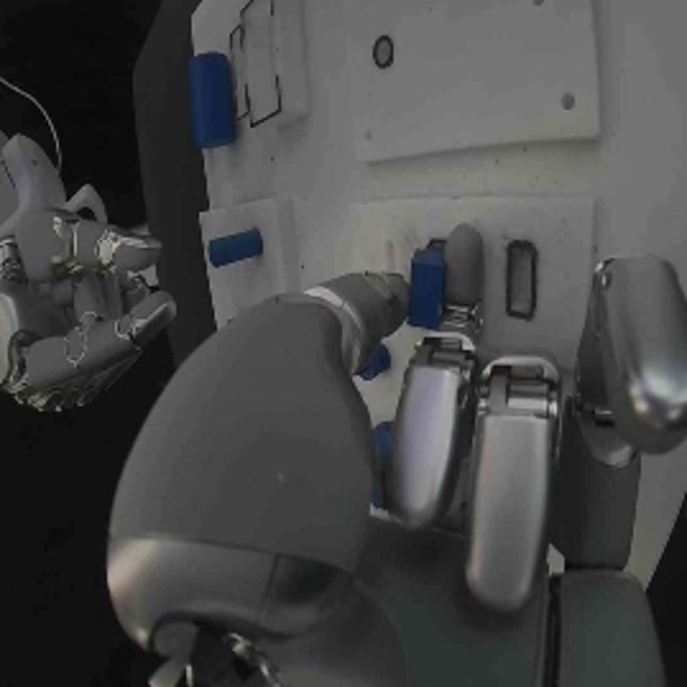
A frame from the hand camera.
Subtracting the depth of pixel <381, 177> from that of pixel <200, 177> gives 7.1 in.
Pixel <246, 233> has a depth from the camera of 9.1 in.
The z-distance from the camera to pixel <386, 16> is 4.8 in.
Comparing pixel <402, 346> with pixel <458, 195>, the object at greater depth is pixel <402, 346>.
